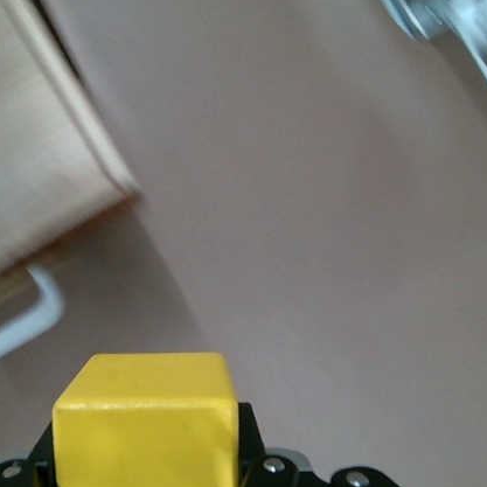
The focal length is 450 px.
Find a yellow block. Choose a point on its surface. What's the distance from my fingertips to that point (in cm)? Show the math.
Where the fingertips would meet: pixel (155, 424), depth ≈ 16.4 cm
Yellow block: pixel (147, 424), depth ≈ 11.6 cm
Ahead = object depth − fingertip depth = 11.6 − 16.4 = -4.8 cm
Right of the fingertips ≈ 0.1 cm
Down from the fingertips ≈ -1.7 cm
Total distance = √(ahead² + right² + down²) = √((-4.8)² + 0.1² + (-1.7)²) = 5.1 cm
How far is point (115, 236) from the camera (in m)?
0.43
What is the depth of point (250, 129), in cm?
43.1
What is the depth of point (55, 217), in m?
0.32
